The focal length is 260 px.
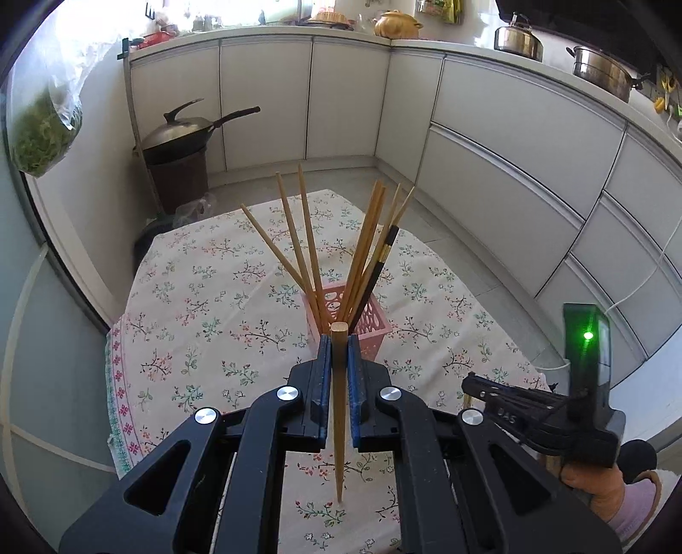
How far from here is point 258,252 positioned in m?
0.46

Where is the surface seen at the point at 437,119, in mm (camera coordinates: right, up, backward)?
(393, 646, -878)

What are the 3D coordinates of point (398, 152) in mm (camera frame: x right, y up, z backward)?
(284, 629, -1188)

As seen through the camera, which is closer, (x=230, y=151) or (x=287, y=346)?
(x=287, y=346)

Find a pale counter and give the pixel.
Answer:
[426,45]

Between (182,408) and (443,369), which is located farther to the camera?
(443,369)

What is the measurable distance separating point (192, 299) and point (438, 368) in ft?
1.29

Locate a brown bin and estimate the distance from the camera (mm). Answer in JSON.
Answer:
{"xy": [179, 179], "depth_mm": 787}

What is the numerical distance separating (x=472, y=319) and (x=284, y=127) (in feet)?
3.76

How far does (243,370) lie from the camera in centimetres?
31.2

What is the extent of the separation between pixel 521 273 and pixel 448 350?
1.976 feet

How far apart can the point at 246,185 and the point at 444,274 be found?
3.523ft

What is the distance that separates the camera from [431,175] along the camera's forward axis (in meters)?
1.03

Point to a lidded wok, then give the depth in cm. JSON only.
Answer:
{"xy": [179, 132], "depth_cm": 65.9}

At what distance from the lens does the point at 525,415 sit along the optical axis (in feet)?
0.42

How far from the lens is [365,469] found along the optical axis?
0.24 m

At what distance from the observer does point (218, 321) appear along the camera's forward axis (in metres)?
0.36

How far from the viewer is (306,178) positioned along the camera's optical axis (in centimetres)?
127.7

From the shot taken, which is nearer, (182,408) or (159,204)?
(182,408)

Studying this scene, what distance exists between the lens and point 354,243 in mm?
500

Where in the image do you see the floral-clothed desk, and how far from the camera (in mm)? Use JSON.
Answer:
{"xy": [205, 333], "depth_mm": 341}
